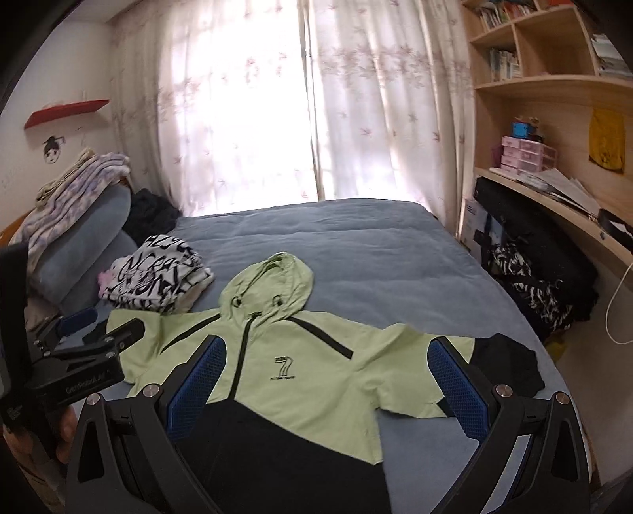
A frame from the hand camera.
nearer item, the point at (439,447) vs the point at (247,373): The point at (439,447)
the point at (312,446) camera depth: 0.43 m
the point at (408,406) camera depth: 0.49 m
distance camera to the point at (253,403): 0.53 m
Euclidean the point at (427,459)–the point at (247,373): 0.52 m
depth to the point at (289,432): 0.46 m
distance from camera to the point at (427,459): 0.37 m
